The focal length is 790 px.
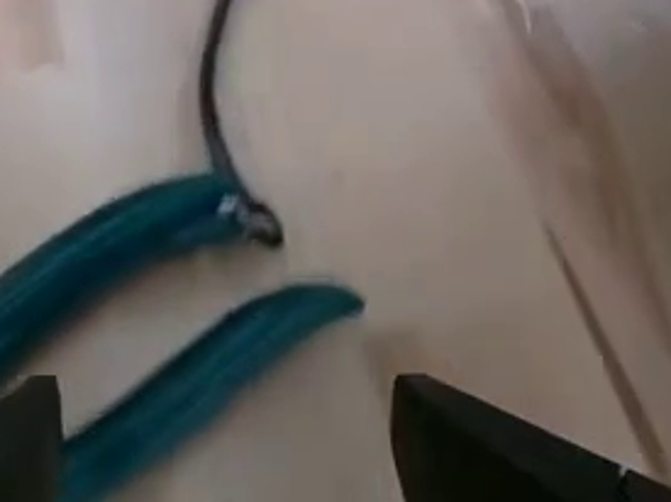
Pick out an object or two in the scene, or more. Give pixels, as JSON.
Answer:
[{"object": "thin dark cord", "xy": [208, 74]}]

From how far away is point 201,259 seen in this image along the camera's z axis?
0.162 metres

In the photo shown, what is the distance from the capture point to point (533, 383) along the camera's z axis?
0.528ft

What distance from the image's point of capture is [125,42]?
0.180m

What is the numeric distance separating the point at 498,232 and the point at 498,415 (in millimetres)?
81

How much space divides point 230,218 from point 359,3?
6.4 centimetres

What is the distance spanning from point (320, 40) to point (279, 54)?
0.010 m

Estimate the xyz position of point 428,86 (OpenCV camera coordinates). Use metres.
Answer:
(0.019, -0.036, 0.183)

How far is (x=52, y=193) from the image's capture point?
164mm

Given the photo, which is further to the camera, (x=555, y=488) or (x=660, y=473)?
(x=660, y=473)

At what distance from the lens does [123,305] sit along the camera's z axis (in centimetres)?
15.6

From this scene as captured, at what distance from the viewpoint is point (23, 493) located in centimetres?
7.8

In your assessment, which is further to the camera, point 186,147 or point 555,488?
point 186,147

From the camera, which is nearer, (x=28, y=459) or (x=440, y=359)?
(x=28, y=459)

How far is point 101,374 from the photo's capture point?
0.151m

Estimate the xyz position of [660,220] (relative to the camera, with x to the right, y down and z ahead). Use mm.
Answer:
(64, -6, 177)

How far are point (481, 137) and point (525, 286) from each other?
0.034 metres

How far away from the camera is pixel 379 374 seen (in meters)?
0.158
